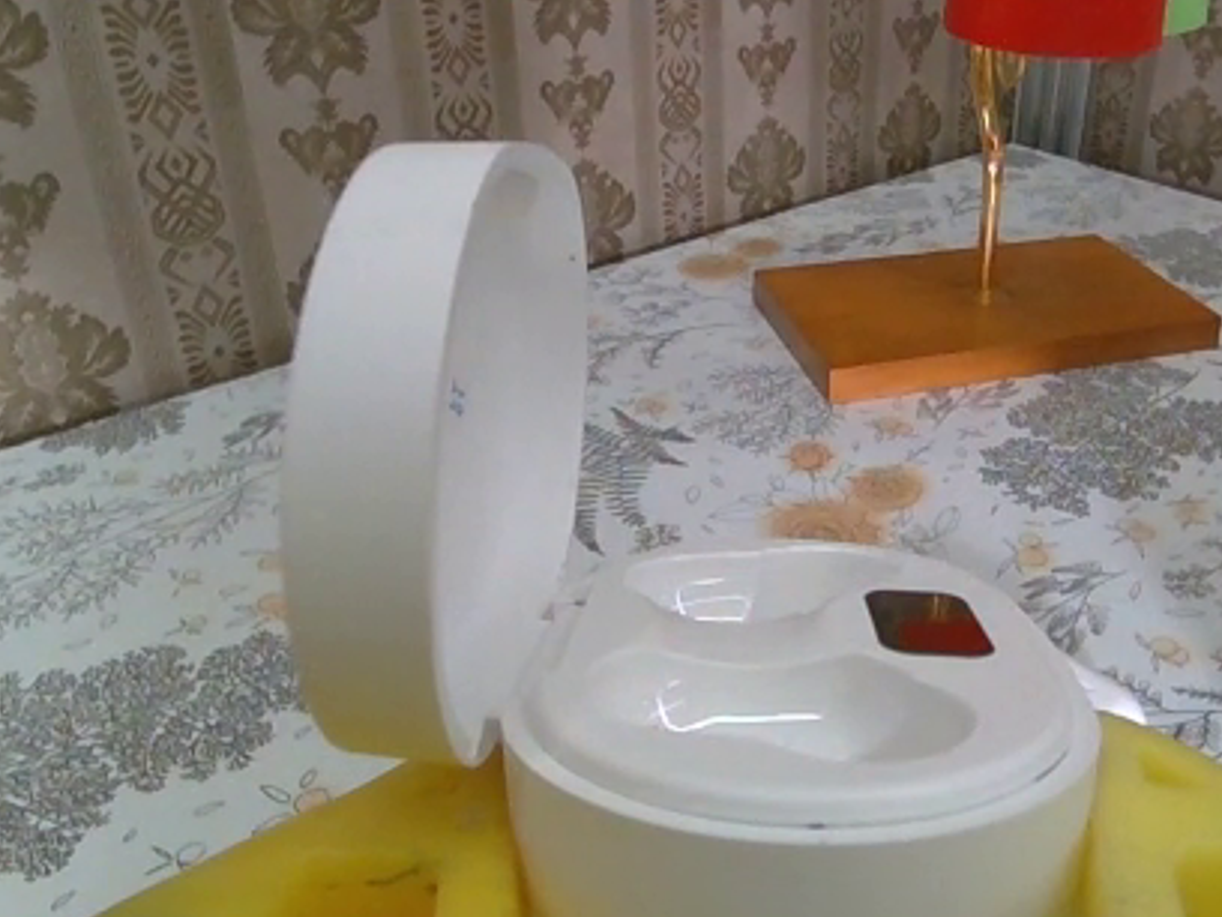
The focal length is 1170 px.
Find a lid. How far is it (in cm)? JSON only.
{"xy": [435, 385], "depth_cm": 5.8}
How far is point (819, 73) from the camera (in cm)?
76.5
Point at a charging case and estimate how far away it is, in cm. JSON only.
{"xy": [801, 765], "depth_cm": 6.4}
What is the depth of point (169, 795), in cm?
32.4
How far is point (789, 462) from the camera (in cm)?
48.7
